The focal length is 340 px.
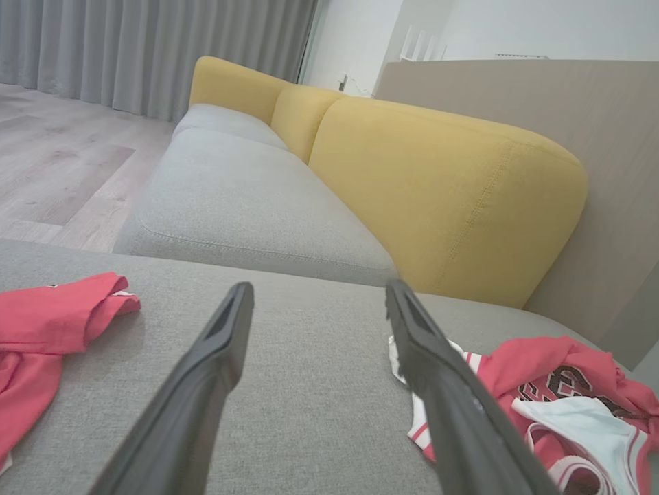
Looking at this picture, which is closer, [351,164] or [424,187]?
[424,187]

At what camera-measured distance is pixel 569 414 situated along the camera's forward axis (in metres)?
0.326

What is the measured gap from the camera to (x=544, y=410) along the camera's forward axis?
1.040ft

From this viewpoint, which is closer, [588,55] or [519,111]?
[519,111]

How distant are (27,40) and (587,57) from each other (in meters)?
3.943

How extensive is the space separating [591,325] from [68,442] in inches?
34.99

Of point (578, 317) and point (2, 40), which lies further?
point (2, 40)

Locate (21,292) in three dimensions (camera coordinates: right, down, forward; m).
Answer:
(-0.221, 0.032, 0.225)

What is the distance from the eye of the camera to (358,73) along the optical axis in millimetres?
2080

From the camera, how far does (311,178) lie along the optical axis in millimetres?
1193

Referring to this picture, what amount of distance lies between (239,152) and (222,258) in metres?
0.673

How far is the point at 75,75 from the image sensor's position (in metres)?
2.929

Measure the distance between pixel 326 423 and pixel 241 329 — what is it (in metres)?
0.197

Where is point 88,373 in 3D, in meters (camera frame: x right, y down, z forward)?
(-0.170, 0.089, 0.223)

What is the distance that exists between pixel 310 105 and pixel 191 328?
165.7 cm

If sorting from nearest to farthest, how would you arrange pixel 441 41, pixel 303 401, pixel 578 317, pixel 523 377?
pixel 303 401, pixel 523 377, pixel 578 317, pixel 441 41

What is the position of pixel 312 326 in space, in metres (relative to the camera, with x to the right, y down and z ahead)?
(-0.018, 0.084, 0.356)

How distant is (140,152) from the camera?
2.064 metres

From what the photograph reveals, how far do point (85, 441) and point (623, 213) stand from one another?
92.7cm

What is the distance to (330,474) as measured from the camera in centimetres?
21.5

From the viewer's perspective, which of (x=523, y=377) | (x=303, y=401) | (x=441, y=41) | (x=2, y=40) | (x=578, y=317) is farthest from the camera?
(x=2, y=40)

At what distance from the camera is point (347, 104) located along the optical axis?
1.385 metres

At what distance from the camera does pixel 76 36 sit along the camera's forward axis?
2813mm
